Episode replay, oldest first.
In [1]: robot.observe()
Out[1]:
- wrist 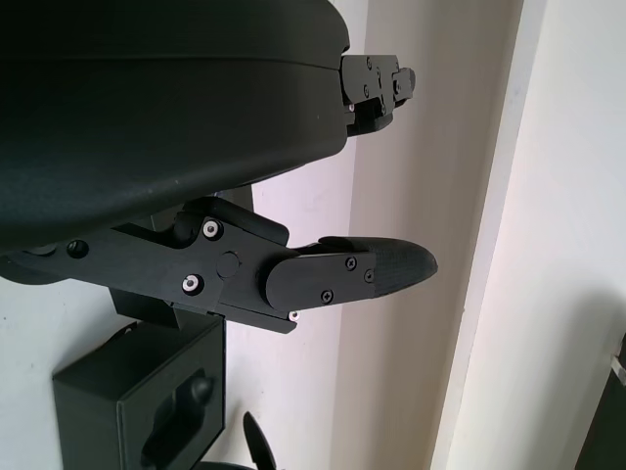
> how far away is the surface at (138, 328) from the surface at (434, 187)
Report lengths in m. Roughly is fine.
About 0.52 m
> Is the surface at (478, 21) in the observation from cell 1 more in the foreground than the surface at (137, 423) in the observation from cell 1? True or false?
False
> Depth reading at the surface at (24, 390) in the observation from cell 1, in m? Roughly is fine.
About 0.15 m
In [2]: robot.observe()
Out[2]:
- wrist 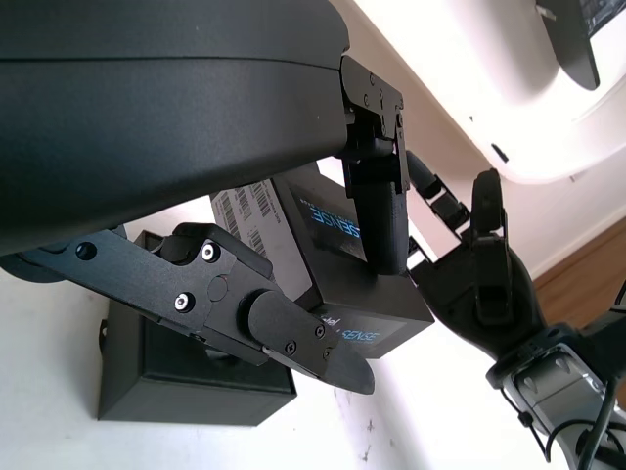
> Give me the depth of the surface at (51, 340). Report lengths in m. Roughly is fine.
About 0.15 m
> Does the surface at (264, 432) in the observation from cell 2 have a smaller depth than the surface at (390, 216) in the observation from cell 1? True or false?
True
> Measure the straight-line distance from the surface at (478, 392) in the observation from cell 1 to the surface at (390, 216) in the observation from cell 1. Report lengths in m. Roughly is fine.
About 0.40 m
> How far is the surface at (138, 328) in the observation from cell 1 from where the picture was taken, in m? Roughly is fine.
About 0.20 m
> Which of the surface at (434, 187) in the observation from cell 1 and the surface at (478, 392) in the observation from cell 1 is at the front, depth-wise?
The surface at (434, 187) in the observation from cell 1
